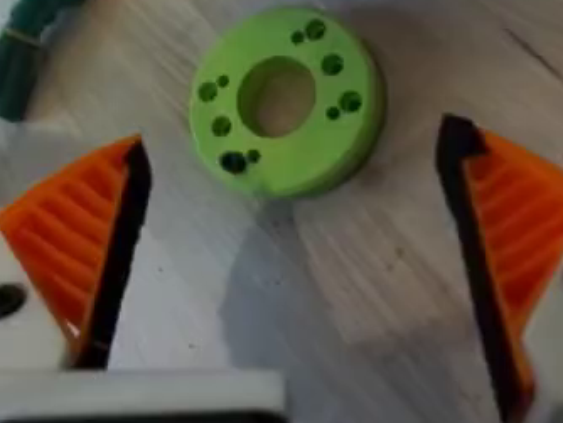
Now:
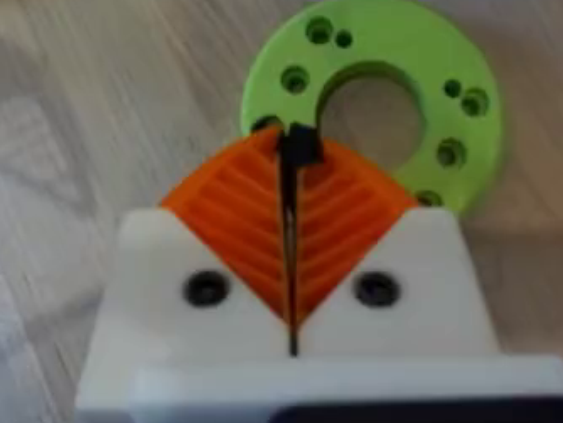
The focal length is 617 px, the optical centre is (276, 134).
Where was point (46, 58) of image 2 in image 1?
[89, 138]
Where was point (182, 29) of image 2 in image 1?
[170, 88]
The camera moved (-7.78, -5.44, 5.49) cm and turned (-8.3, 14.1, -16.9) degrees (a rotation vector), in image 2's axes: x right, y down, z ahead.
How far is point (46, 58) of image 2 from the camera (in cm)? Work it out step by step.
In image 1: (89, 138)
Lens distortion: small
Corrected for the turn = (89, 138) rotated by (8.3, -14.1, 16.9) degrees = (-75, -42)
Shift in x = -75 - 46 = -121 px
Pixels from centre = -75 - 276 = -351 px
Depth = (focal length · move right - pixels from centre · move ahead) / shift = (617 · (-7.78) - (-351) · 5.49) / (-121) = (-4800.26 - (-1926.99)) / (-121) = -2873.27 / (-121) = 23.7 cm
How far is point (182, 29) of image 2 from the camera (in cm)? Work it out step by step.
In image 1: (170, 88)
Lens distortion: small
Corrected for the turn = (170, 88) rotated by (8.3, -14.1, 16.9) degrees = (35, -66)
Shift in x = 35 - 182 = -147 px
Pixels from centre = 35 - 276 = -241 px
Depth = (focal length · move right - pixels from centre · move ahead) / shift = (617 · (-7.78) - (-241) · 5.49) / (-147) = (-4800.26 - (-1323.09)) / (-147) = -3477.17 / (-147) = 23.7 cm
